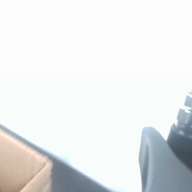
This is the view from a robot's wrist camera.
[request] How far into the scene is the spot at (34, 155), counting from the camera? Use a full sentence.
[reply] From where the picture was taken, the spot at (34, 155) is about 9.5 inches away.
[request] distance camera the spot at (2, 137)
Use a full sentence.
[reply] In this image, the depth of the spot at (2, 137) is roughly 10.1 inches.
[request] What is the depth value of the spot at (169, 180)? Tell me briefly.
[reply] The spot at (169, 180) is at a depth of 2.8 inches.
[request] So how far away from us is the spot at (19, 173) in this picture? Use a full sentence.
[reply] From the lens, the spot at (19, 173) is about 10.3 inches away.
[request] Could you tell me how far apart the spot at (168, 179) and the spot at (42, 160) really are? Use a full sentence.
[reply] The distance of the spot at (168, 179) from the spot at (42, 160) is about 7.1 inches.
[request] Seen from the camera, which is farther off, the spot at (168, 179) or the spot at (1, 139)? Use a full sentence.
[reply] Between the spot at (168, 179) and the spot at (1, 139), the one lying at greater depth is the spot at (1, 139).
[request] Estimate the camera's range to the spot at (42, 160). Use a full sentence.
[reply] The spot at (42, 160) lies at roughly 9.2 inches from the camera.
